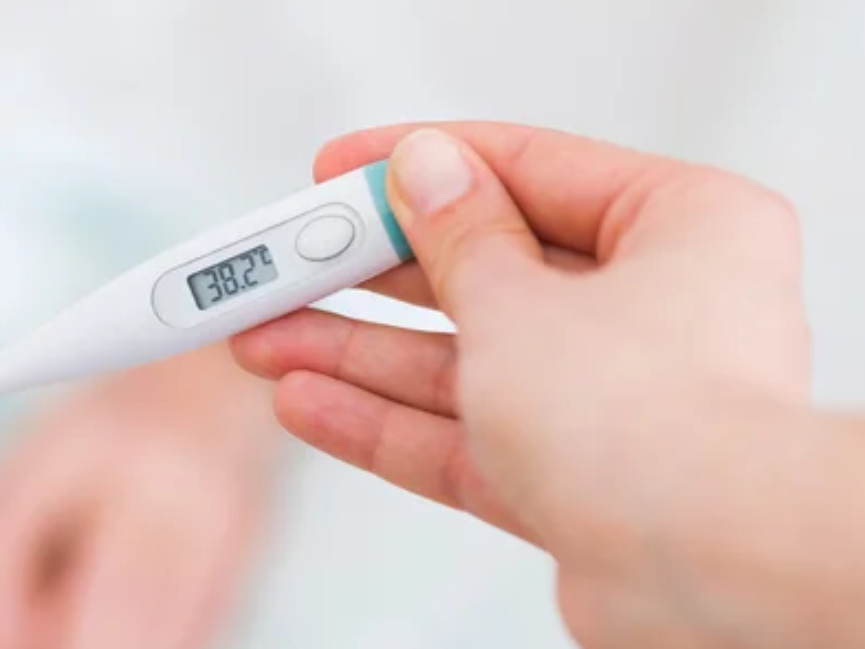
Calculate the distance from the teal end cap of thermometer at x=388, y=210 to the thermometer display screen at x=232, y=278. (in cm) It's about 3.2 centimetres.
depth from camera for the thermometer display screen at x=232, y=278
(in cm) 36.2 centimetres.
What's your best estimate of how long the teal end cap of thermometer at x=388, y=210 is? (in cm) Probably 1.9 centimetres.
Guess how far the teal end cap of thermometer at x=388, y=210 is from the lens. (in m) Approximately 0.356 metres.
